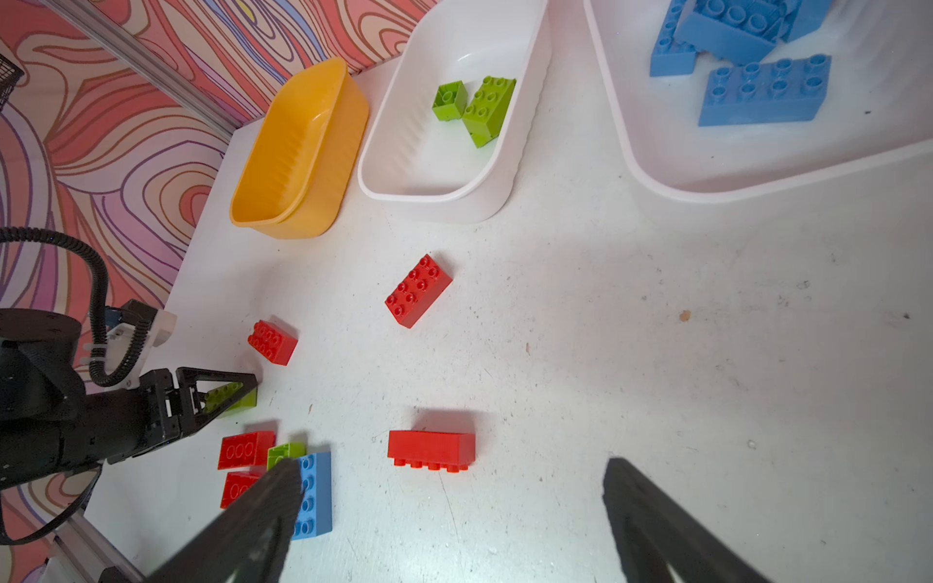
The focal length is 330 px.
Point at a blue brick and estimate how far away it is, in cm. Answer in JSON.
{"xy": [772, 92], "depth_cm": 21.7}
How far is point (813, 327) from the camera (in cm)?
19.2
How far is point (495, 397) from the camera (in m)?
0.27
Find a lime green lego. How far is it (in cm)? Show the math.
Pixel: (452, 94)
Opposite edges: (446, 83), (453, 119)
Span in pixels = √((453 − 446)² + (119 − 83)²) = 37 px
True span ≈ 4.2 cm
Distance = focal length × true span / span in pixels = 330 × 4.2 / 37 = 37.5 cm
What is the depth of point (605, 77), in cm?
23.5
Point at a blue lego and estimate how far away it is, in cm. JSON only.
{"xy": [316, 515], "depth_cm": 29.1}
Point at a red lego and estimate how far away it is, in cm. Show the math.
Pixel: (416, 448)
Opposite edges: (388, 449), (475, 453)
Span in pixels = √((475 − 388)² + (453 − 449)²) = 87 px
True span ≈ 6.9 cm
Distance = focal length × true span / span in pixels = 330 × 6.9 / 87 = 26.2 cm
